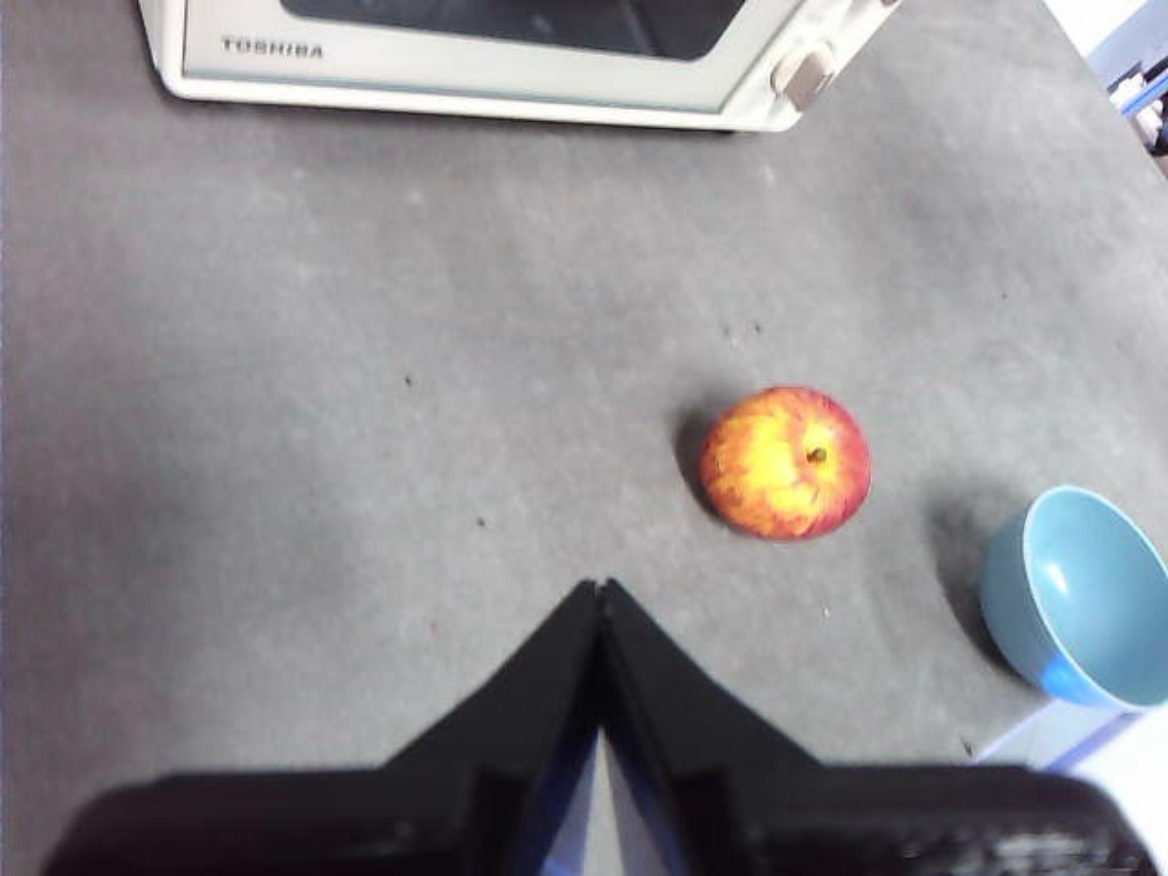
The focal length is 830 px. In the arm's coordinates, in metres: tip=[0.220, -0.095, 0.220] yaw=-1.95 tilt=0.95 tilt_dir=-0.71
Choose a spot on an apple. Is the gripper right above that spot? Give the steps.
Apple: at (785, 455)
Going straight down, the gripper lands at: (356, 803)
Gap right in the picture ≈ 0.165 m
Gap up in the picture ≈ 0.148 m
Picture right, in the arm's axes = (cos(yaw), sin(yaw)) = (cos(-1.95), sin(-1.95)) = (-0.370, -0.929)
Picture up, in the arm's axes = (-sin(yaw), cos(yaw)) = (0.929, -0.370)
Move = gap right × picture right + gap up × picture up = 0.165 × (-0.370, -0.929) + 0.148 × (0.929, -0.370) = (0.076, -0.208) m
New position = tip + move = (0.220, -0.095) + (0.076, -0.208) = (0.296, -0.303) m
Distance to move = √(0.076² + (-0.208)²) = 0.221 m
Lined up (within 0.02 m)? 0.221 ≥ 0.02, so no
